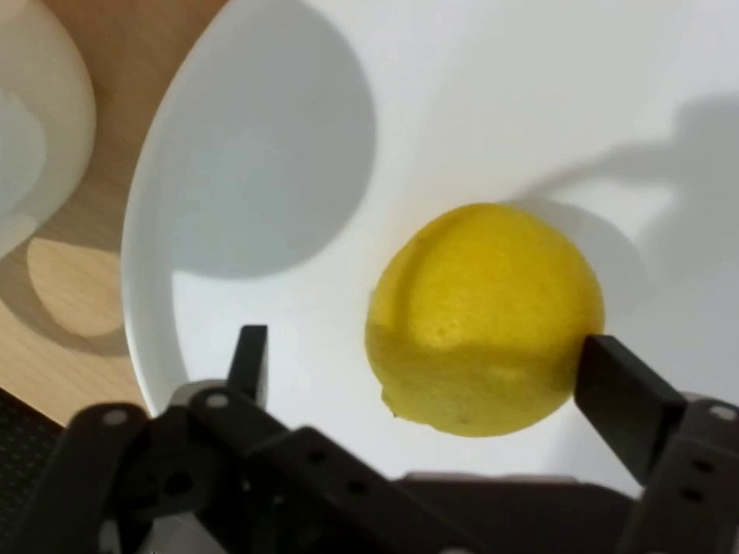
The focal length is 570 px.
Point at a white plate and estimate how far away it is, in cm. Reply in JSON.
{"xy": [359, 114], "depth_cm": 18.8}
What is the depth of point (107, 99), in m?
0.185
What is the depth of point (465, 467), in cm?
23.6
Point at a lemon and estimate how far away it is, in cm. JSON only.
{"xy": [488, 305], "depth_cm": 15.6}
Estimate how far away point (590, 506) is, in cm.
9.0
